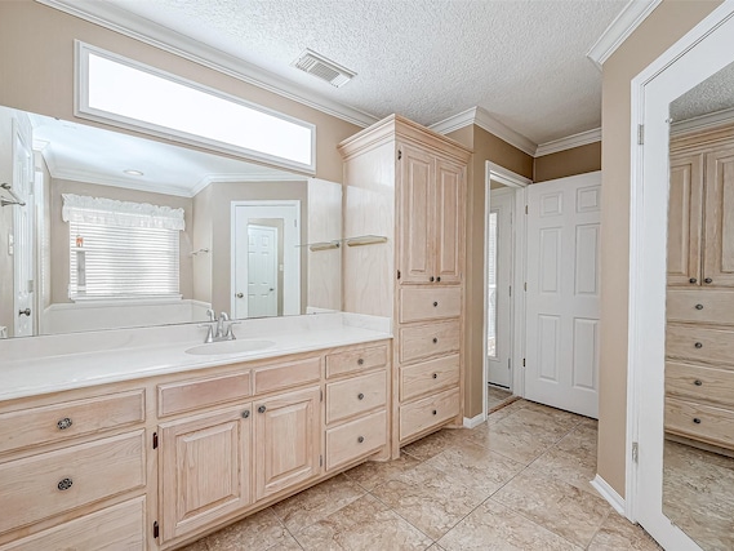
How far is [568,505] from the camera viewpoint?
5.88ft

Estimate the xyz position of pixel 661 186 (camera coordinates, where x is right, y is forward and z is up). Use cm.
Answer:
(135, 147, 41)

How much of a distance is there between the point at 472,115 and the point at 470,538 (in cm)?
283

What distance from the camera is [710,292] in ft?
4.19

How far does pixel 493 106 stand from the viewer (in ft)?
8.70

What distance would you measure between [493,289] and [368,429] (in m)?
2.41

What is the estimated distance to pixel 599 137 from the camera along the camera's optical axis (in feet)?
9.89

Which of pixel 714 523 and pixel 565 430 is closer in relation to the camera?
pixel 714 523

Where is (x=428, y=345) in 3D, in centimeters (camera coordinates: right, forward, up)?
(47, 250, -53)

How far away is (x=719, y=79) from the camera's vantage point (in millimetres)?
1210

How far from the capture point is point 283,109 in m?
2.39

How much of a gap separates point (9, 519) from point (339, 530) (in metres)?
1.25

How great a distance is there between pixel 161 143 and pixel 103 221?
525 mm

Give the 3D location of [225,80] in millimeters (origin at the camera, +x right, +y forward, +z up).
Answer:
(-891, 2160, 1232)

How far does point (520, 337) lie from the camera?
3.44 m

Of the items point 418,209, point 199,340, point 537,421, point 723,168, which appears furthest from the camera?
point 537,421

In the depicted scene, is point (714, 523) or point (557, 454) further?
point (557, 454)

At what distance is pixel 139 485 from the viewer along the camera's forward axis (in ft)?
4.55

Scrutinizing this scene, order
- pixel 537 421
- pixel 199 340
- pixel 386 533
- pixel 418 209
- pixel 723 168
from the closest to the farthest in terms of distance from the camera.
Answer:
pixel 723 168 → pixel 386 533 → pixel 199 340 → pixel 418 209 → pixel 537 421

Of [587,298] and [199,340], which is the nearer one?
[199,340]

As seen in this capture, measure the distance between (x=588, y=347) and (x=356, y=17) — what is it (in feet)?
10.1

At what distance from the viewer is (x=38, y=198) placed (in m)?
1.65

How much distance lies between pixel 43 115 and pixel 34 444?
1456 mm
